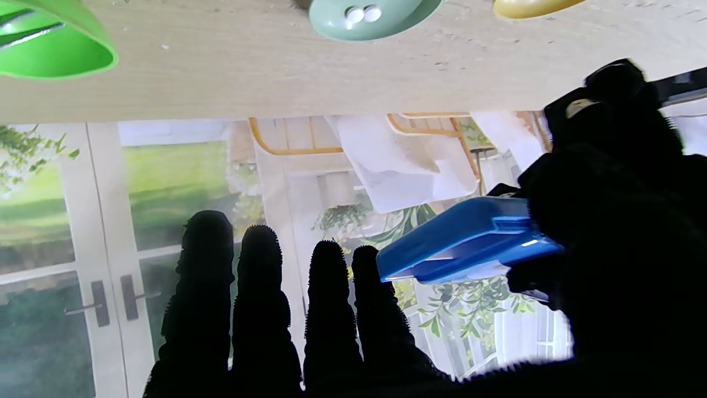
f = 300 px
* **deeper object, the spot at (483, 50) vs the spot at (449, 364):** the spot at (449, 364)
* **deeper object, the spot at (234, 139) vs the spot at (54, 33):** the spot at (234, 139)
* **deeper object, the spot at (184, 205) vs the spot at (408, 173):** the spot at (408, 173)
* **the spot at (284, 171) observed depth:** 57.9 cm
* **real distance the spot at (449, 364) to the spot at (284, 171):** 55.5 cm
